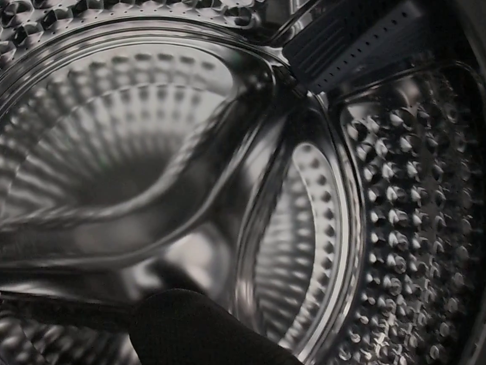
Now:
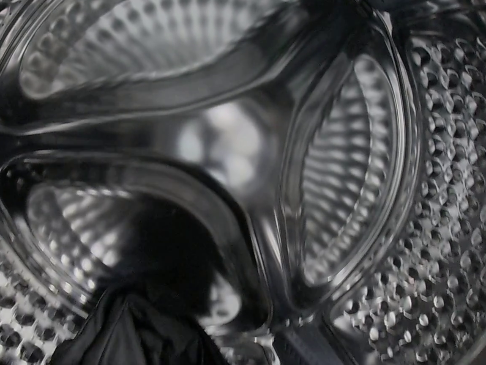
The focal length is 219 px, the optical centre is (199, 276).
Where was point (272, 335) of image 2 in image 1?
out of view
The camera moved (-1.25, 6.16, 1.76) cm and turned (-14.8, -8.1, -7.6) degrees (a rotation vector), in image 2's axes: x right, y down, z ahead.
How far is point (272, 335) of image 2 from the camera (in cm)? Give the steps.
In image 1: out of view, so can't triangulate
Depth by eye ~ 29.3 cm
